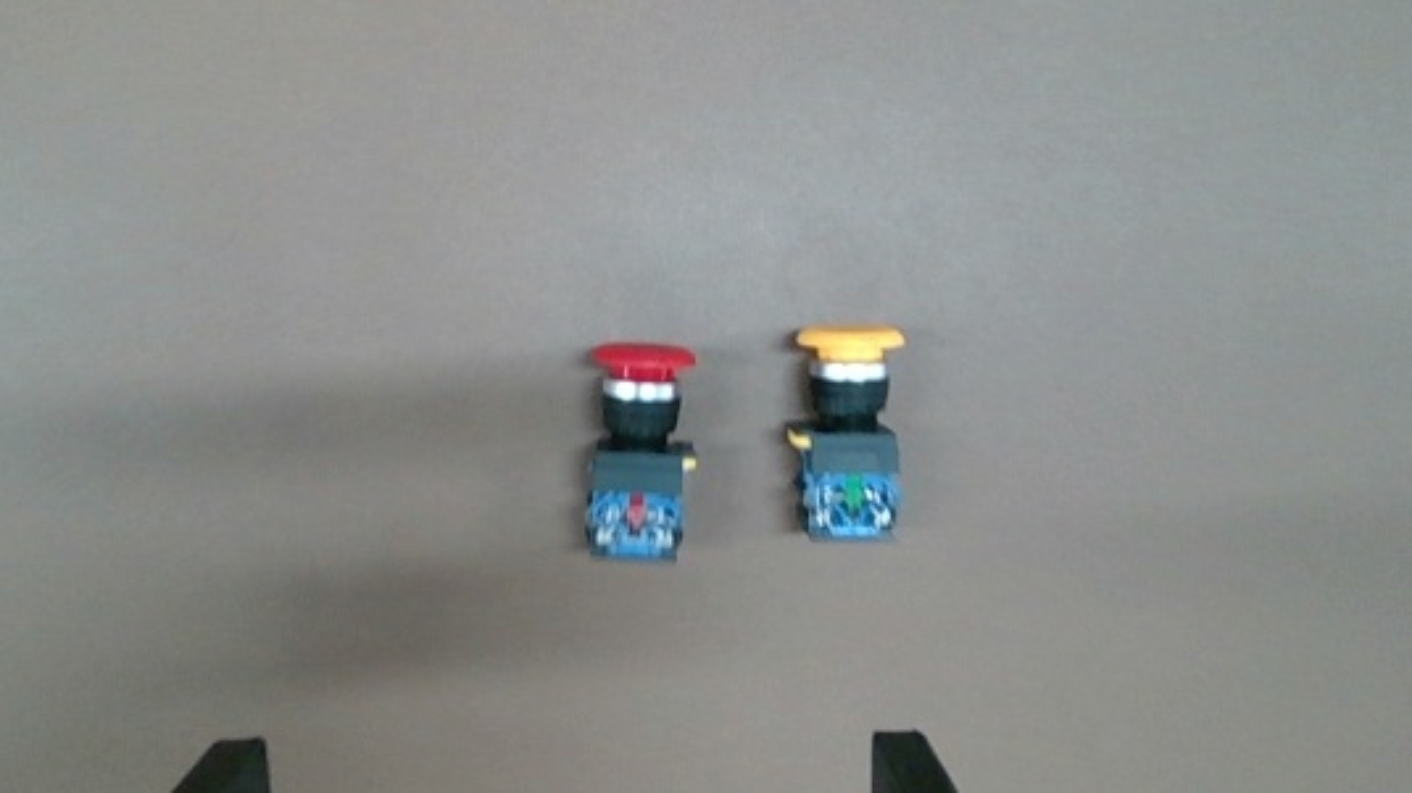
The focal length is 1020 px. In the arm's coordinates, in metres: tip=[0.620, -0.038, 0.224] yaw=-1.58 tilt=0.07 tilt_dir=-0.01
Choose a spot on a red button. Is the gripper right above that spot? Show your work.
Red button: at (638, 459)
Spot straight below the gripper: (603, 520)
Gap right in the image ~ 0.013 m
Gap up in the image ~ 0.022 m
Image right, in the arm's axes = (cos(yaw), sin(yaw)) = (cos(-1.58), sin(-1.58)) = (-0.009, -1.000)
Image up, in the arm's axes = (-sin(yaw), cos(yaw)) = (1.000, -0.009)
Move = gap right * image right + gap up * image up = 0.013 * (-0.009, -1.000) + 0.022 * (1.000, -0.009) = (0.022, -0.013) m
New position = tip + move = (0.620, -0.038) + (0.022, -0.013) = (0.642, -0.051) m
Length of the move = sqrt(0.022**2 + (-0.013)**2) = 0.026 m
Lined up (within 0.02 m)? 0.026 >= 0.02, so no
